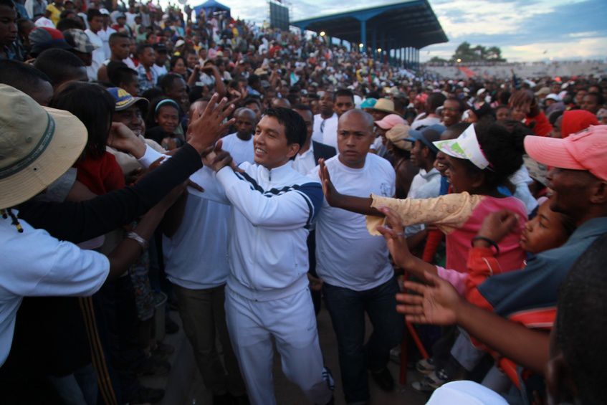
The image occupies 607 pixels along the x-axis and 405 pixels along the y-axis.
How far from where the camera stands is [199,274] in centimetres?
248

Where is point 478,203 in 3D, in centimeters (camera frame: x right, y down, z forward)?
(93, 1, 197)

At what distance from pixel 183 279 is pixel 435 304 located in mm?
1786

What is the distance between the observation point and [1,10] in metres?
3.38

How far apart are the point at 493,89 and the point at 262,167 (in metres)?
20.8

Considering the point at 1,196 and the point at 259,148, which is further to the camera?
the point at 259,148

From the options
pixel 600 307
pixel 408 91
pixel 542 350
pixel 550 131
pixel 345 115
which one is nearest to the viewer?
pixel 600 307

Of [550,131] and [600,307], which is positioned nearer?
[600,307]

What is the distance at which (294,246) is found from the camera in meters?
2.30

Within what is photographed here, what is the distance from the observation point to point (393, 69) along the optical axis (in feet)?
133

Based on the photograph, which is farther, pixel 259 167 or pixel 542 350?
pixel 259 167

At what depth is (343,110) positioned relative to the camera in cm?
614

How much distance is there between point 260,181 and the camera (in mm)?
2342

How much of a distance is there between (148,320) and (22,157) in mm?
1871

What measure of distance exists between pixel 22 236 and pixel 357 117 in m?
2.36

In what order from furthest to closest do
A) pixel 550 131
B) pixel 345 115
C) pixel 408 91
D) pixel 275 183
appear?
pixel 408 91
pixel 550 131
pixel 345 115
pixel 275 183

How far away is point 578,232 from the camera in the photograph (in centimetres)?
131

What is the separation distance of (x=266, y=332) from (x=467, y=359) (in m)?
1.21

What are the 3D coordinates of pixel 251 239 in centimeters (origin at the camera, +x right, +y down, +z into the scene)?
(-32, 22, 223)

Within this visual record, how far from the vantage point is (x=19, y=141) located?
122cm

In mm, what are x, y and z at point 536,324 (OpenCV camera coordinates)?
(733, 383, 1162)

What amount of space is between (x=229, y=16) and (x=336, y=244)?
81.9 feet

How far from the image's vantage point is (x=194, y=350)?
2619 millimetres
